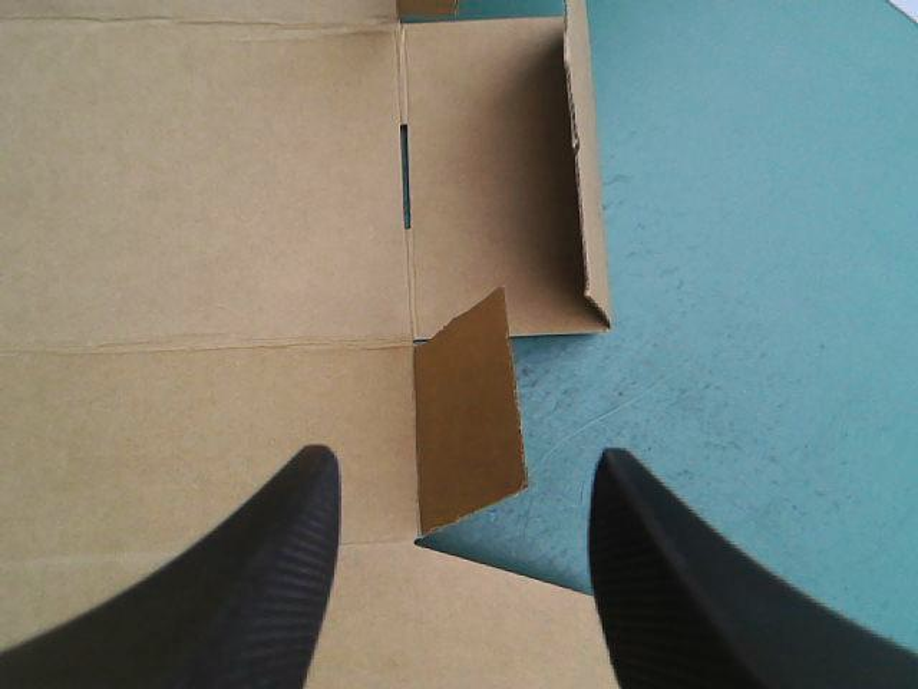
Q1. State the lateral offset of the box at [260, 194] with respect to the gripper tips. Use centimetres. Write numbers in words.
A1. left eleven centimetres

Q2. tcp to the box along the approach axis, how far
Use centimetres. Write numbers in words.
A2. twenty-seven centimetres

